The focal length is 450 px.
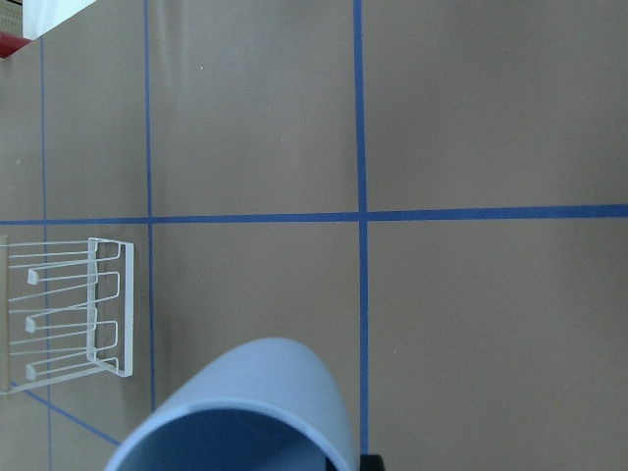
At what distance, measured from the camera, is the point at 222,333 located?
2.132 ft

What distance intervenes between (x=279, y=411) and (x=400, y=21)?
0.436m

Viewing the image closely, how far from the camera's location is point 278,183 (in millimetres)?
570

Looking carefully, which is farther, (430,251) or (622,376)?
(430,251)

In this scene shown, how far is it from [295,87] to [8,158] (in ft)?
3.139

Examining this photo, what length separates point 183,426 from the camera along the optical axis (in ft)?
0.517

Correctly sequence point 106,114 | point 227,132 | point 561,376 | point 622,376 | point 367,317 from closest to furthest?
point 622,376, point 561,376, point 367,317, point 227,132, point 106,114

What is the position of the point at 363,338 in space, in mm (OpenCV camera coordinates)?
(54, 114, 493)

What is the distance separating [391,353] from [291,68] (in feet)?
1.163

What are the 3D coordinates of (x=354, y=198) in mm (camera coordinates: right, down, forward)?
(44, -38, 495)

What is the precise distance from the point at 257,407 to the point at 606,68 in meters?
0.373

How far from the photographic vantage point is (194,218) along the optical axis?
658mm

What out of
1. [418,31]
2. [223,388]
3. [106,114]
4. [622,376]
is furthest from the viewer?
[106,114]

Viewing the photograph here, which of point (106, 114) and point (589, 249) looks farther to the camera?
point (106, 114)

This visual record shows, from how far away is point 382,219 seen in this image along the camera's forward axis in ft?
1.555

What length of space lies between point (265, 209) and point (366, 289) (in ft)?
0.580

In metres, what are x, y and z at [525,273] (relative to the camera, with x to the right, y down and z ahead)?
(0.182, 0.034, 0.390)

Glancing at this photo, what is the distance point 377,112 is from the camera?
1.570 feet

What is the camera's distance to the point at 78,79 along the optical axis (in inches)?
35.66

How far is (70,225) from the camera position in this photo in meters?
0.931

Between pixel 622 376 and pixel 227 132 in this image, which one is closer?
pixel 622 376

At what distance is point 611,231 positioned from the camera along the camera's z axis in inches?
13.73

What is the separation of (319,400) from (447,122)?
348mm
